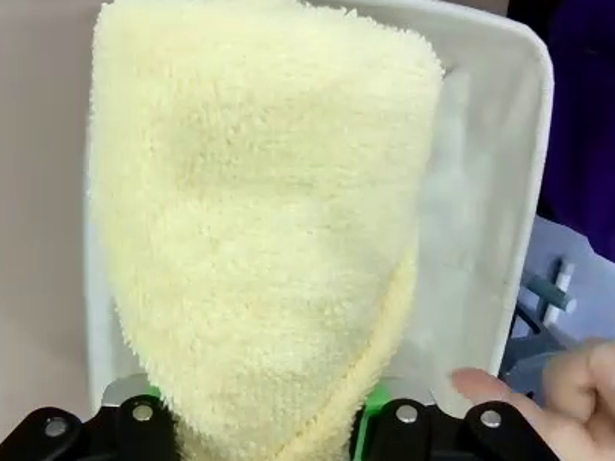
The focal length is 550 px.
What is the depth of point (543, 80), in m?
0.258
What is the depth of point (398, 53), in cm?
9.3
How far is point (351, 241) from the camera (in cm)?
10.1
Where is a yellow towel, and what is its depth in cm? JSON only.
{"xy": [262, 130], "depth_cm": 9.3}
